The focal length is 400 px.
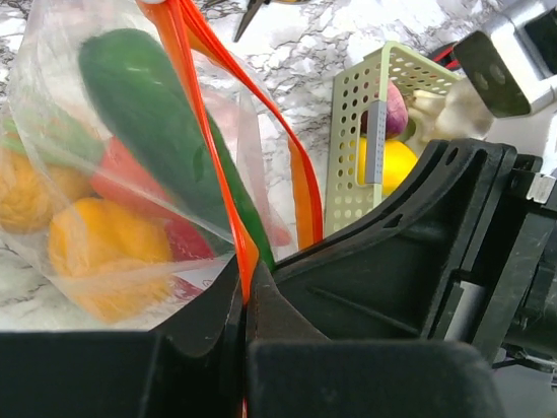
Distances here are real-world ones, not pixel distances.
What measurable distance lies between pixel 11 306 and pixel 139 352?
0.994ft

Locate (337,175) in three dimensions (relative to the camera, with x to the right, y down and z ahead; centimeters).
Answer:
(6.4, -3.7, 43.6)

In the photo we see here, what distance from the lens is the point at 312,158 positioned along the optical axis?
442mm

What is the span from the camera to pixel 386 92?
1.278ft

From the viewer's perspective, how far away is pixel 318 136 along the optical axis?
1.469ft

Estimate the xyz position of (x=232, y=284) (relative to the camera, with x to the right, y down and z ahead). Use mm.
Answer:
(-13, 22, 112)

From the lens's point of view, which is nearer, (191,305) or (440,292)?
(191,305)

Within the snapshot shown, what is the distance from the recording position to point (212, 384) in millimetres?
54

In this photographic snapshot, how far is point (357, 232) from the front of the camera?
18.1 centimetres

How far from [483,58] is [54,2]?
293 mm

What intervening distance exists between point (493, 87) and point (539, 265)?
0.248ft

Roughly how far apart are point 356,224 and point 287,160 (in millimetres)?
241

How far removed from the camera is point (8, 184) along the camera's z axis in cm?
23.6

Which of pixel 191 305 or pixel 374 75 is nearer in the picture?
pixel 191 305

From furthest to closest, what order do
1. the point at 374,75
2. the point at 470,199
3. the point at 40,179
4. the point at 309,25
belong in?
the point at 309,25 → the point at 374,75 → the point at 40,179 → the point at 470,199

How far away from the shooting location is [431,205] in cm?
14.7

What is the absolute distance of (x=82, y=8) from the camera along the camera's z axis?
29.9 cm

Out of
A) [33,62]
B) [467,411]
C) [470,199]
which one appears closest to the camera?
[467,411]

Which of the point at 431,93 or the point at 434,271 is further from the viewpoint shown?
the point at 431,93

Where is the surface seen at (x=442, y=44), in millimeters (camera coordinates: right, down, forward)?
(242, -243, 598)

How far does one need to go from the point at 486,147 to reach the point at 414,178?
0.136 feet

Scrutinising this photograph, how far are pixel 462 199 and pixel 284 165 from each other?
282 mm

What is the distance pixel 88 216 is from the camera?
0.24 meters
